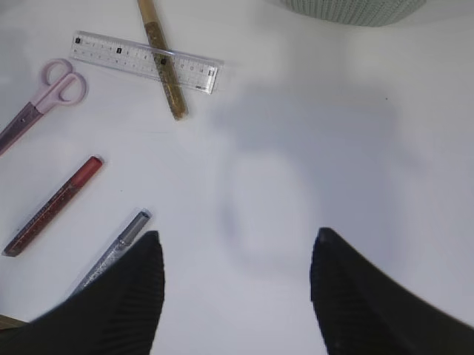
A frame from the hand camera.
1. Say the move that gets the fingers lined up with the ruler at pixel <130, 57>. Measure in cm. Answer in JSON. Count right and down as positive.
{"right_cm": -9.8, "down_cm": -1.9}
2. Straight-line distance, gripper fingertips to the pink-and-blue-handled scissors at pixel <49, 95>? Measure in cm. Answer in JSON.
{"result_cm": 32.5}
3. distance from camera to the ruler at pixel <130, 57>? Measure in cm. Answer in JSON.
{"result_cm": 36.1}
